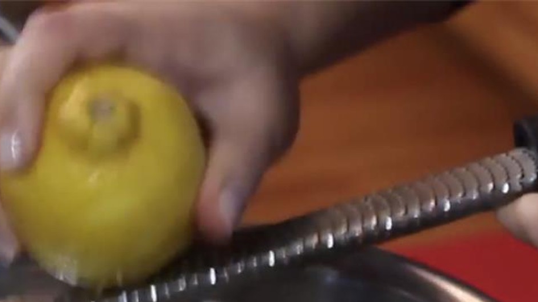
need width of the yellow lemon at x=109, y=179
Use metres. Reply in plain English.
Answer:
Somewhere near 0.069 metres.
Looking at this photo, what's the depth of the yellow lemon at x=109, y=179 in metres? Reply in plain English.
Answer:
Estimated at 0.542 metres.
